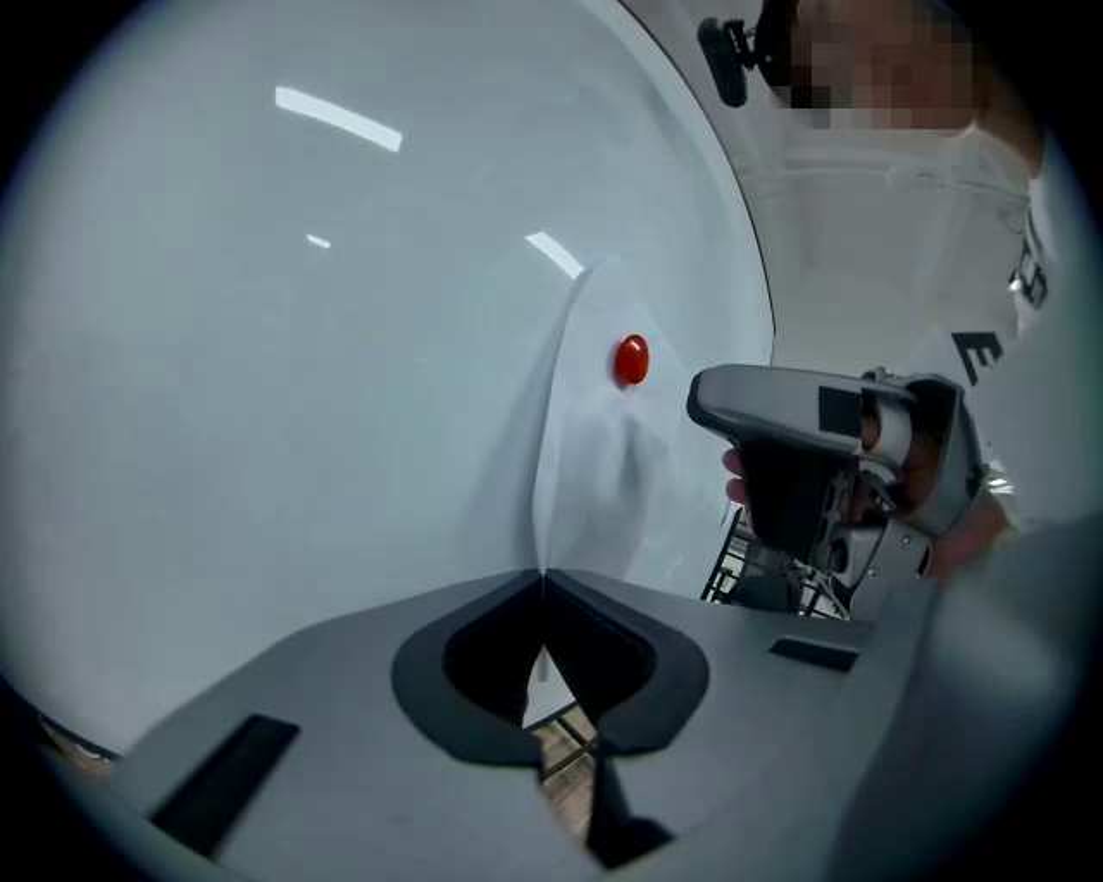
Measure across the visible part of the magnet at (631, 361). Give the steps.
Actual size ~ 2.7 cm
Endpoints: (631, 336), (631, 385)
Size in the image = 385 - 336 = 49 px
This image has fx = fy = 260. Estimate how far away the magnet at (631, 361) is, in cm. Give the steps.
Depth = focal length * actual size / size in the image = 260 * 2.7 / 49 = 14.3 cm
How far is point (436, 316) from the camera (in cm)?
7.9
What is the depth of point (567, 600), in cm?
8.5
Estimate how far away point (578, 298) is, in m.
0.116
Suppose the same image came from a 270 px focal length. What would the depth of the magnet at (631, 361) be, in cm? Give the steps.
Depth = focal length * actual size / size in the image = 270 * 2.7 / 49 = 14.9 cm
